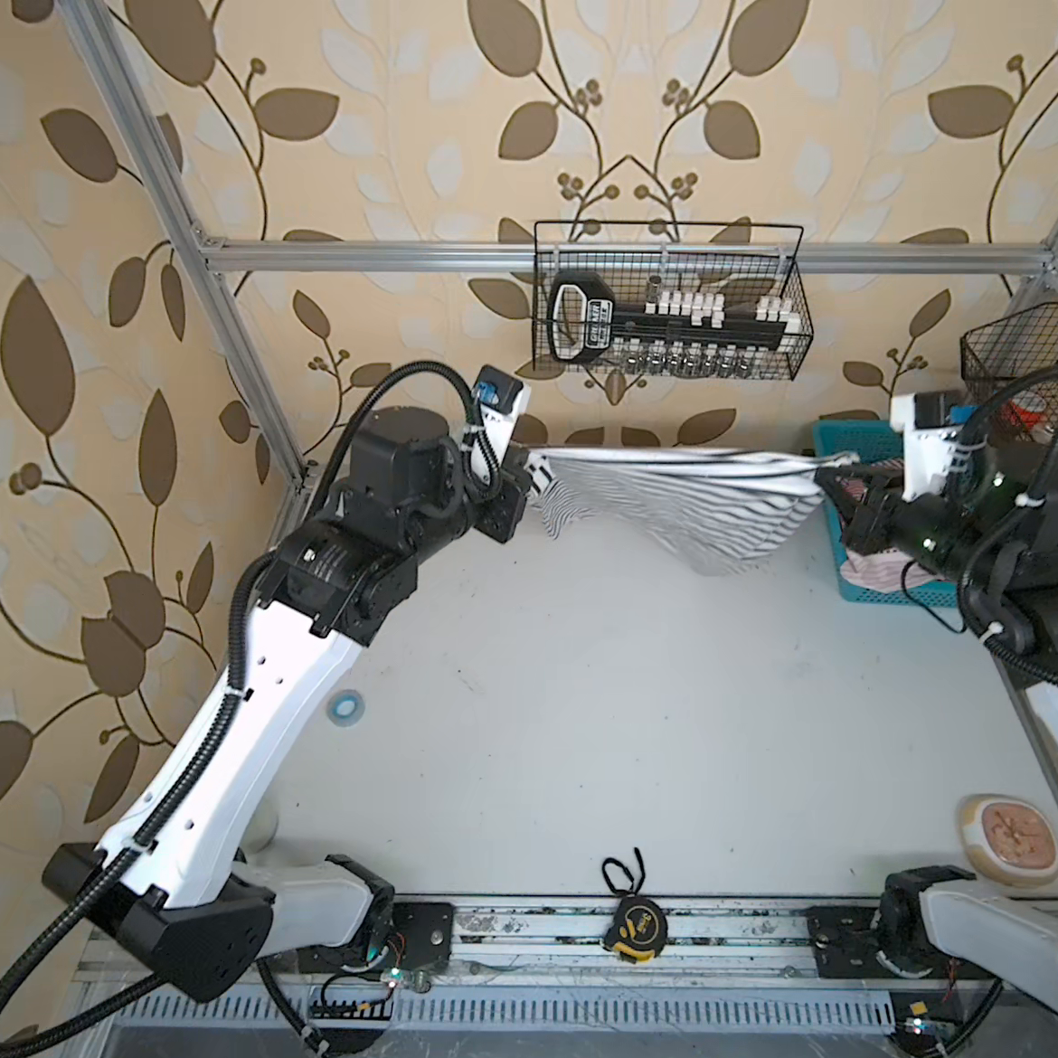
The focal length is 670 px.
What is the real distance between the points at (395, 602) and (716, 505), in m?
0.392
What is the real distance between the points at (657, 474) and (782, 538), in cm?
20.9
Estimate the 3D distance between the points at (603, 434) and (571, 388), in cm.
11.4
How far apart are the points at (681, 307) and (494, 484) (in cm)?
44.1
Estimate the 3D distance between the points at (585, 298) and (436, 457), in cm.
44.3
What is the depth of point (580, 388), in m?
1.125
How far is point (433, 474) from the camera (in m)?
0.477
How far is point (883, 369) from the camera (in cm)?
110.3
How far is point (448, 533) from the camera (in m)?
0.525
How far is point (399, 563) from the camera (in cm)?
46.3
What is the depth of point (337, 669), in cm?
44.2
